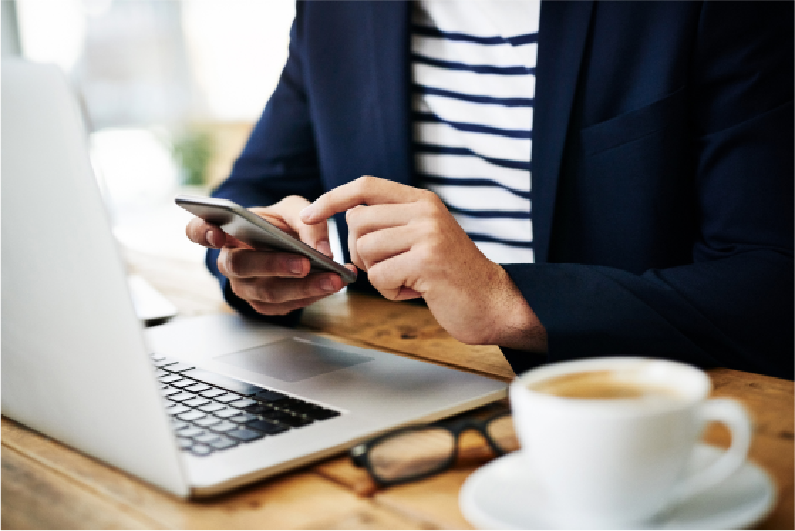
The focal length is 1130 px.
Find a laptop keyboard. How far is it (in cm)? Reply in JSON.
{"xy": [226, 409], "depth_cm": 74.4}
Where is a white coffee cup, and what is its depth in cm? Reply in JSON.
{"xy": [619, 437], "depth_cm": 55.0}
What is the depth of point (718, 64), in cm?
92.2
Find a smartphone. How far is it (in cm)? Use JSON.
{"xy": [258, 232], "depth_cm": 81.6}
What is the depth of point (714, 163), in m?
0.932
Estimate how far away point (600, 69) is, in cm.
97.5
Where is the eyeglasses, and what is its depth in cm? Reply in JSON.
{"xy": [428, 449], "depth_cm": 68.7}
